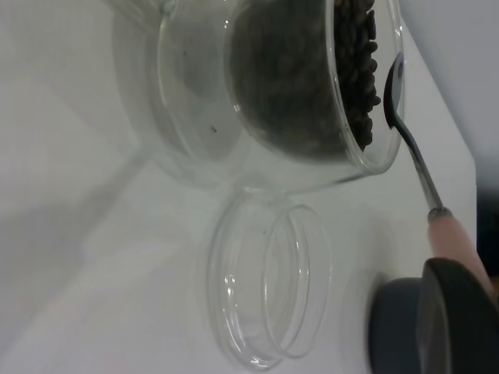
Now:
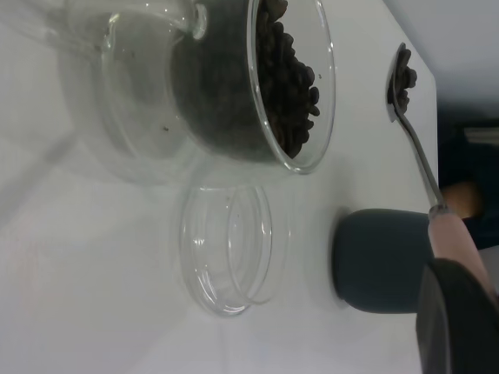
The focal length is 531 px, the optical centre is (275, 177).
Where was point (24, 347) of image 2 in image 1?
[20, 345]
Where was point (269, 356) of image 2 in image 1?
out of view
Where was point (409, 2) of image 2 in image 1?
[460, 76]
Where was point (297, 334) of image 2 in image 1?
out of view
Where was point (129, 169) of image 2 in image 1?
[170, 166]
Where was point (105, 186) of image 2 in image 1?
[141, 178]
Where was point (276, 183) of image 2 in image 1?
[319, 226]
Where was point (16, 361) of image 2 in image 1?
[7, 360]
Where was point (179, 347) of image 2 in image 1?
out of view
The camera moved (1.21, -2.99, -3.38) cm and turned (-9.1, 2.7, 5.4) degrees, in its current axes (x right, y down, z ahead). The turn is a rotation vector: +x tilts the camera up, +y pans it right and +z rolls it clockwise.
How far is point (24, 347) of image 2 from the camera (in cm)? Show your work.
Match in image 1: (20, 345)
Lens distortion: small
With the camera's turn undone = (20, 345) rotated by (9.1, -2.7, -5.4) degrees = (12, 282)
Parallax in y = 282 - 347 = -65 px
Pixels from centre = 282 - 177 = 105 px
Depth = (focal length * move down - pixels from centre * move ahead) / parallax = (531 * (-2.99) - 105 * (-3.38)) / (-65) = (-1587.69 - (-354.9)) / (-65) = -1232.79 / (-65) = 19.0 cm
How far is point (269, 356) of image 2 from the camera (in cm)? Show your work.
Match in image 1: out of view, so can't triangulate
Depth ~ 36.2 cm
